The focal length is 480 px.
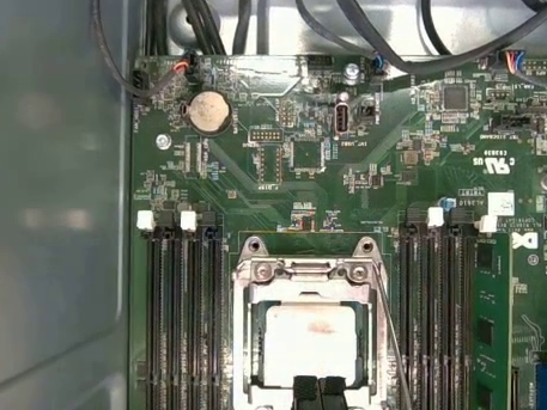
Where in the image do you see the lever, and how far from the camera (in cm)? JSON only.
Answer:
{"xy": [395, 349], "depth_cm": 22.8}

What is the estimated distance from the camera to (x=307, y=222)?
9.27 inches

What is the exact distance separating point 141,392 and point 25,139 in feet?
0.460

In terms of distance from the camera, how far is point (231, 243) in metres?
0.237

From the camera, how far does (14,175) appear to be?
150 mm

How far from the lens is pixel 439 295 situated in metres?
0.227

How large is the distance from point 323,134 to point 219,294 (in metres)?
0.095

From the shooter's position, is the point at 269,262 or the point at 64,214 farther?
the point at 269,262

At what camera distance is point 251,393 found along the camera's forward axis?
0.745 feet

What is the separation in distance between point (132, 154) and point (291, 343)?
0.403ft

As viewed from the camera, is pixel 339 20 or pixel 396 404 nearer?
pixel 396 404

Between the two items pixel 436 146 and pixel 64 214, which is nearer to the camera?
pixel 64 214

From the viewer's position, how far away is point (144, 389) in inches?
9.27

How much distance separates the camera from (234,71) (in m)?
0.242

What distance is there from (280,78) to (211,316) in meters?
0.123

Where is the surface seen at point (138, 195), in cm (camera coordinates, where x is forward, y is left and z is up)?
(24.2, 6.8, 0.5)

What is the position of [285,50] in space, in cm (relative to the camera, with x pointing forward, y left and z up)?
(25.4, -0.7, 8.2)

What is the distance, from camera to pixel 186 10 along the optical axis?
0.834 ft
